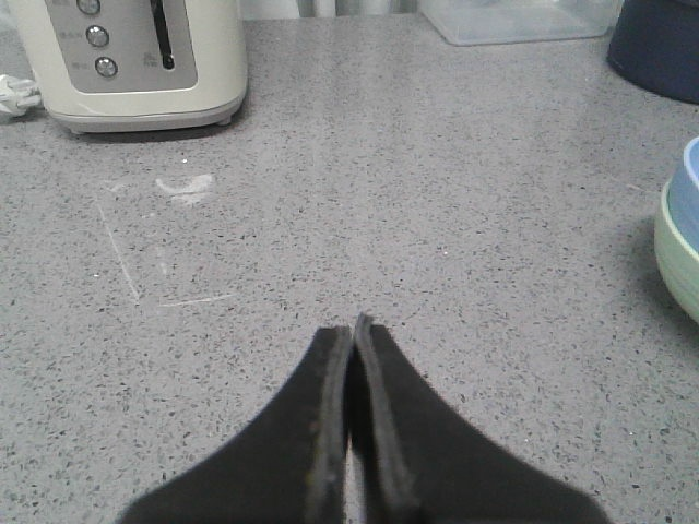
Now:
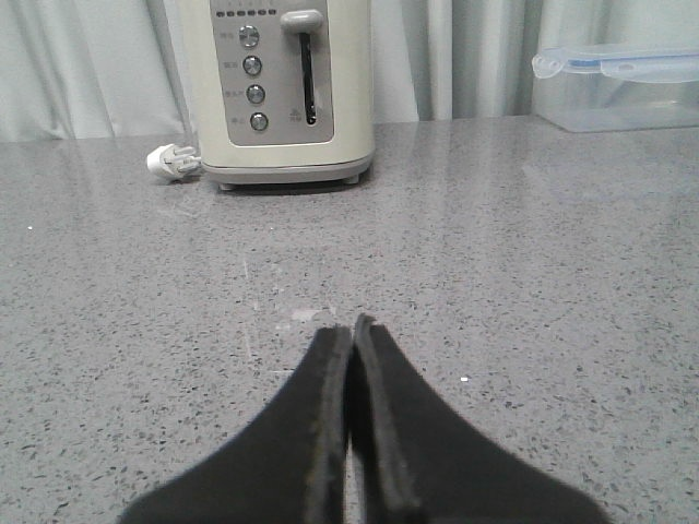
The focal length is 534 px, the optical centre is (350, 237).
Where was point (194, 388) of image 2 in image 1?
[62, 432]
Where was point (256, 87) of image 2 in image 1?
[96, 29]
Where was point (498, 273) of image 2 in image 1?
[366, 256]
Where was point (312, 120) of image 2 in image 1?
[170, 65]
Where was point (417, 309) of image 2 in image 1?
[287, 309]
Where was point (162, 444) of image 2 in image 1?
[35, 506]
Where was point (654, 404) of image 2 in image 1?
[482, 412]
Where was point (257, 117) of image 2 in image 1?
[103, 62]
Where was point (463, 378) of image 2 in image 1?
hidden
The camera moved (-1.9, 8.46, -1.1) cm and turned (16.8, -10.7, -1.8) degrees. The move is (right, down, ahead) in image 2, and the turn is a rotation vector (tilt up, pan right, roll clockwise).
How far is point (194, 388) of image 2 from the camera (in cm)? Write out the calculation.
Same point in image 1: (62, 432)
Lens distortion: small
Corrected for the turn = (62, 432) rotated by (-16.8, 10.7, 1.8) degrees = (138, 600)
Shift in y = 600 − 388 = 212 px
Pixels from centre = 600 − 237 = 363 px
Depth = (focal length × move down − pixels from centre × move ahead) ÷ shift = (534 × 8.46 − 363 × (-1.1)) ÷ 212 = (4517.64 − (-399.3)) ÷ 212 = 4916.94 ÷ 212 = 23.2 cm
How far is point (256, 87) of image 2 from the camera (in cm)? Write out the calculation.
Same point in image 1: (96, 29)
Lens distortion: small
Corrected for the turn = (96, 29) rotated by (-16.8, 10.7, 1.8) degrees = (225, 198)
Shift in y = 198 − 87 = 111 px
Pixels from centre = 198 − 237 = -39 px
Depth = (focal length × move down − pixels from centre × move ahead) ÷ shift = (534 × 8.46 − (-39) × (-1.1)) ÷ 111 = (4517.64 − 42.9) ÷ 111 = 4474.74 ÷ 111 = 40.3 cm
